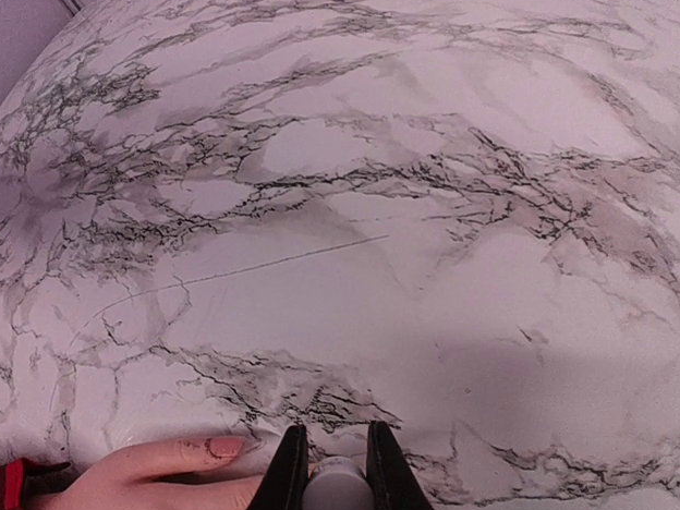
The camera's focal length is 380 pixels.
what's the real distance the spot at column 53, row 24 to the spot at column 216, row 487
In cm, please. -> 97.2 cm
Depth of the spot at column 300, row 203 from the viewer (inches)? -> 7.8 in
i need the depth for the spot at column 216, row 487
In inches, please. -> 5.0 in
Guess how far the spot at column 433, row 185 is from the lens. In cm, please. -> 18.4 cm
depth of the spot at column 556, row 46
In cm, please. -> 20.7 cm
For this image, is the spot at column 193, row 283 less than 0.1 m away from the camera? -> no
